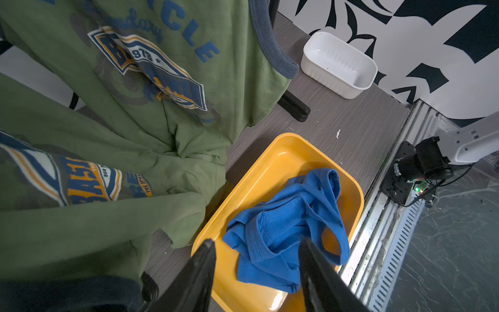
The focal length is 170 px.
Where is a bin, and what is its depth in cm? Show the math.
Position in the image: (323, 73)
Edges: (325, 86), (350, 45)
Size in the image = √((350 − 325)² + (86 − 45)²) = 48 px
Physical size ≈ 17.6 cm
Distance = focal length × physical size ÷ size in the image = 170 × 17.6 ÷ 48 = 62.3 cm
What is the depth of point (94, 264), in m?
0.12
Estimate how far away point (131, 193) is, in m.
0.23
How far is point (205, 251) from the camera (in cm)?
8.6
